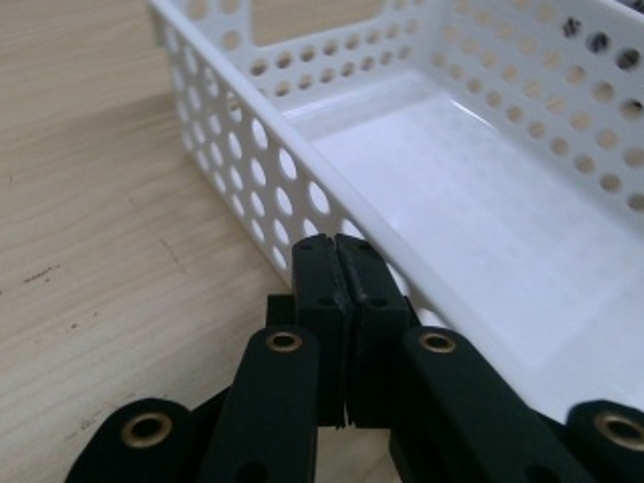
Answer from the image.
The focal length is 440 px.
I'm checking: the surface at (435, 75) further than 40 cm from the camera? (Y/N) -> N
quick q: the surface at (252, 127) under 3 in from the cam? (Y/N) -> N
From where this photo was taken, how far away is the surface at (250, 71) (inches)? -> ~8.2 in
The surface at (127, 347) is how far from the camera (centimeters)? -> ~14.2 cm
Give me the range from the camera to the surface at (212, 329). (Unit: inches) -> ~6.0 in
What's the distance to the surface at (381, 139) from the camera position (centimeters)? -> ~22.6 cm
